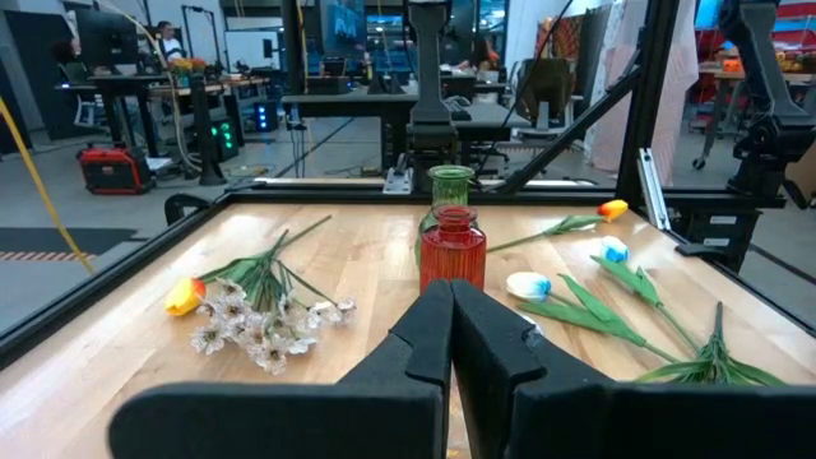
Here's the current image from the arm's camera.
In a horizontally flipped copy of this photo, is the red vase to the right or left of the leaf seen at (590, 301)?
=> right
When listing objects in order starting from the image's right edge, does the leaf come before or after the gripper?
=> before
